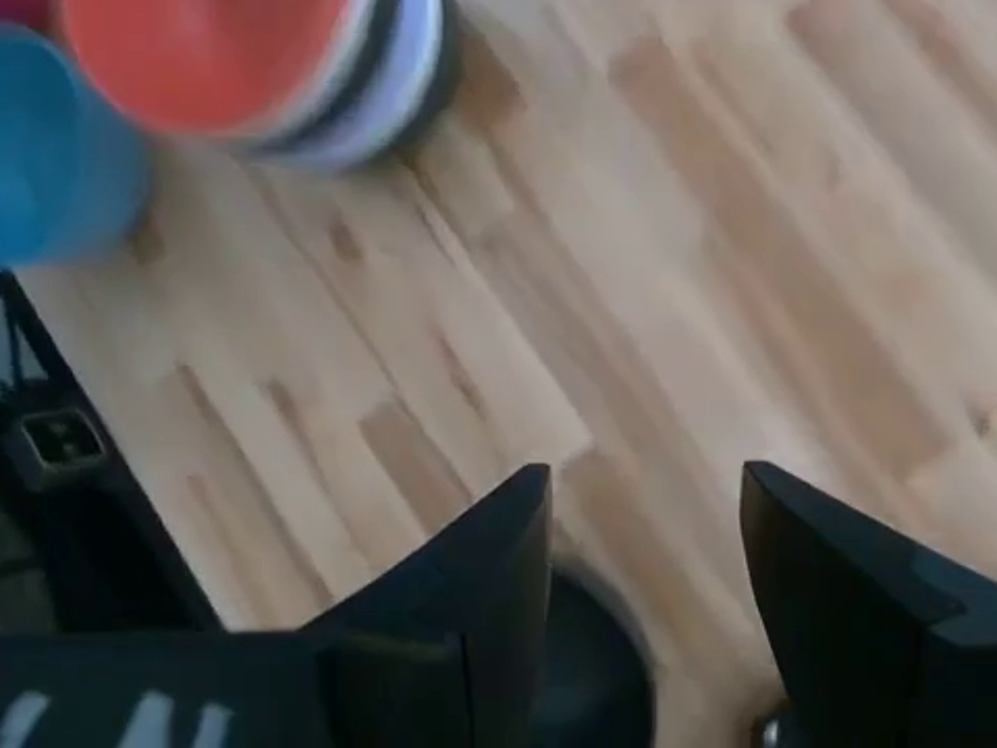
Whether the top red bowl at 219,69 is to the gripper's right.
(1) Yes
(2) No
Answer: 2
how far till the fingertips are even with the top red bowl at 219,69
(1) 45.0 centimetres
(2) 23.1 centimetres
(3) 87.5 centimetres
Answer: 2
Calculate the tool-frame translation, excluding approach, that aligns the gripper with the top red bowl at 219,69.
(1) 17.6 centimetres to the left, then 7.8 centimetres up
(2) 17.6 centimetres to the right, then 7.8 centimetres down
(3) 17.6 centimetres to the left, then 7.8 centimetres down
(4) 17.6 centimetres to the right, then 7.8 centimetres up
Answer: 1
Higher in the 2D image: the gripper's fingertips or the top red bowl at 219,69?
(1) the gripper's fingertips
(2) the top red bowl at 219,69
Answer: 2
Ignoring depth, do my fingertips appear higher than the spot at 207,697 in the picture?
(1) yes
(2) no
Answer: 1
